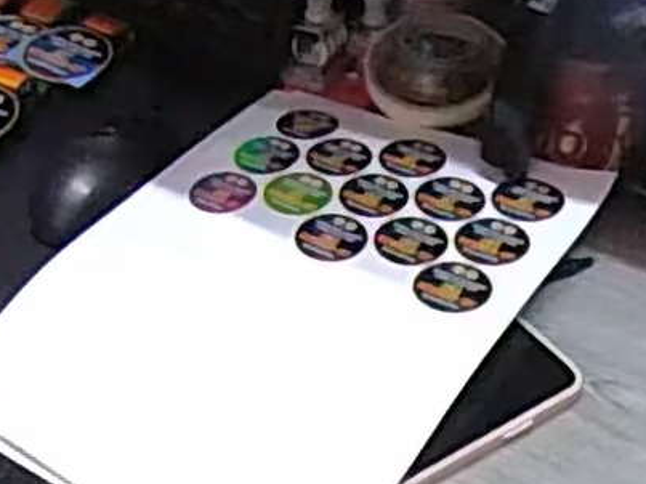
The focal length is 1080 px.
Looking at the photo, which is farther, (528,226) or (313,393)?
(528,226)

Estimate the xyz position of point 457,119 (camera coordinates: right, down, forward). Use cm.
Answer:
(8.0, -7.3, 64.6)

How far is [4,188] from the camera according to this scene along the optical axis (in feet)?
1.970

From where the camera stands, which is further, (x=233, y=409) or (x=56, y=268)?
(x=56, y=268)

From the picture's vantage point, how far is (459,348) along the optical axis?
19.73 inches

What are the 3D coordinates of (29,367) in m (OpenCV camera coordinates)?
(-0.141, 0.061, 0.514)

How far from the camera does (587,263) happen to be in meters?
0.588

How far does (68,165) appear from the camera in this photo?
0.606 m

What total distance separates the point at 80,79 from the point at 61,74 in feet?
0.044

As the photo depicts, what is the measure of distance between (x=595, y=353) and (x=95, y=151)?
0.295 meters

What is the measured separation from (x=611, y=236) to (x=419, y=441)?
19.4 cm

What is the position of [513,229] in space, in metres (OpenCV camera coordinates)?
(0.098, -0.006, 0.566)

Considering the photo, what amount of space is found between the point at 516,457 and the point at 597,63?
214mm

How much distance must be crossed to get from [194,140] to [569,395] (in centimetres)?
26.3

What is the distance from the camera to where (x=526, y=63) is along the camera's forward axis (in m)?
0.568

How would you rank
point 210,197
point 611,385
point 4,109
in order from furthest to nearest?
point 4,109, point 210,197, point 611,385

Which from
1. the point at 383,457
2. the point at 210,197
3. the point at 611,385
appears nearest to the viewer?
the point at 383,457

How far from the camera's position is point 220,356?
0.520m

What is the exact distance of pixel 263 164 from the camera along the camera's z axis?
0.616 meters

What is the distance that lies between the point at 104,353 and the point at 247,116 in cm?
19.8

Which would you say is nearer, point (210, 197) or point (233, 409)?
point (233, 409)

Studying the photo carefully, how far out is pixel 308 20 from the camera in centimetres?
68.0

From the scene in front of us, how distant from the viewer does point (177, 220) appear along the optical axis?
575mm
